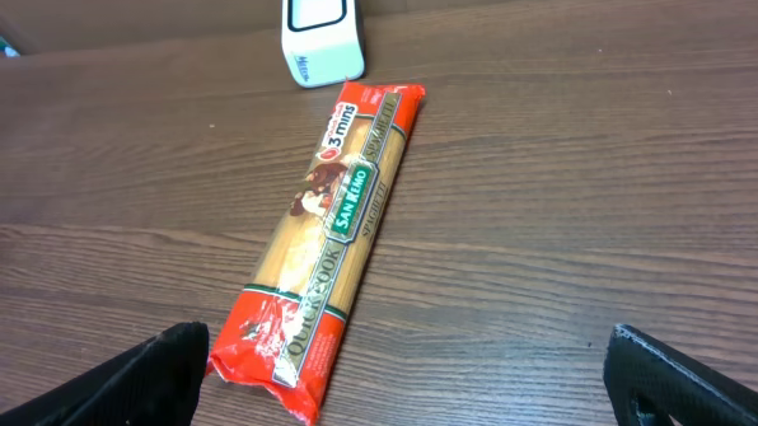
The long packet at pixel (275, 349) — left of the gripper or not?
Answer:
yes
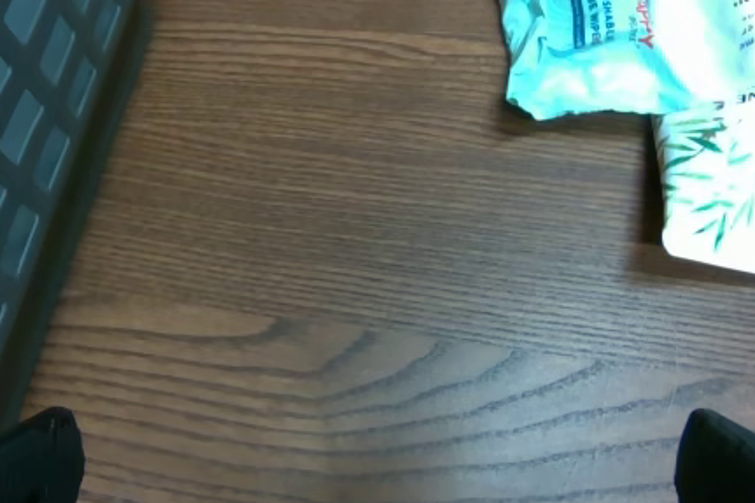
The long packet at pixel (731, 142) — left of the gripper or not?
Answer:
no
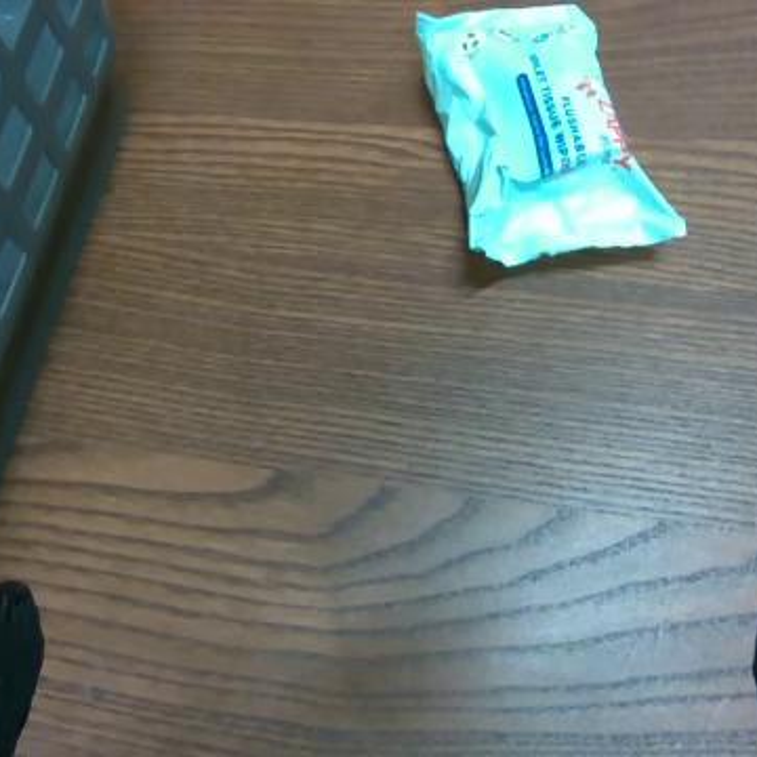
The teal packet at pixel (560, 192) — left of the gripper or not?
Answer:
no
